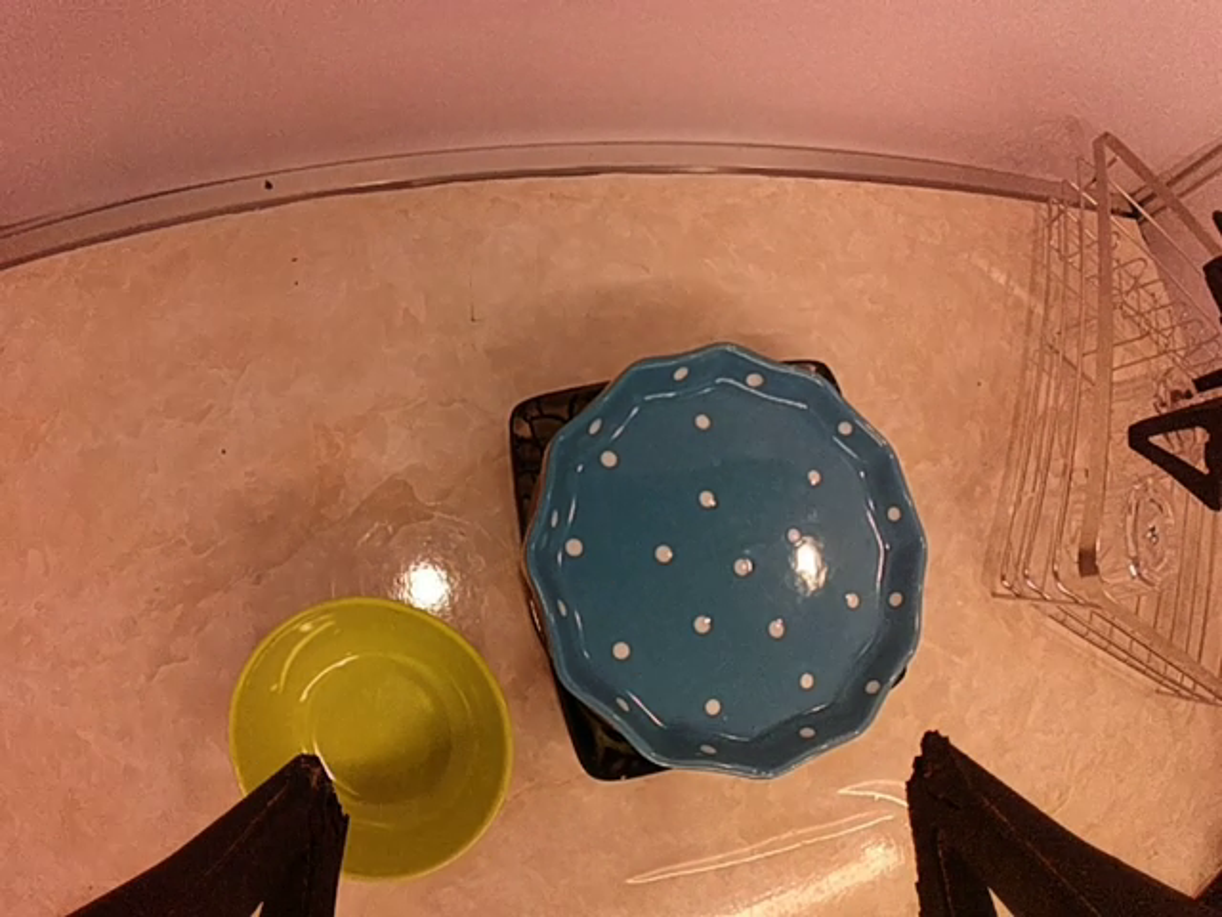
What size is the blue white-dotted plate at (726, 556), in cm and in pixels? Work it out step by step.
Physical span: about 19.3 cm
Edges: (670, 355), (784, 772)
Apparent span = sqrt((784 - 670)^2 + (772 - 355)^2) = 432 px
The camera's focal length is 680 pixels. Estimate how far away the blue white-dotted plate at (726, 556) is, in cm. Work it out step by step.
Distance from the camera = focal length * physical span / apparent span = 680 * 19.3 / 432 = 30.4 cm
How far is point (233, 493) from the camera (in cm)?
30.9
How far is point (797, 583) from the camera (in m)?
0.31
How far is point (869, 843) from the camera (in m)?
0.34
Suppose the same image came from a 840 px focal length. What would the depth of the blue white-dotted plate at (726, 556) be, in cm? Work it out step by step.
Distance from the camera = focal length * physical span / apparent span = 840 * 19.3 / 432 = 37.5 cm
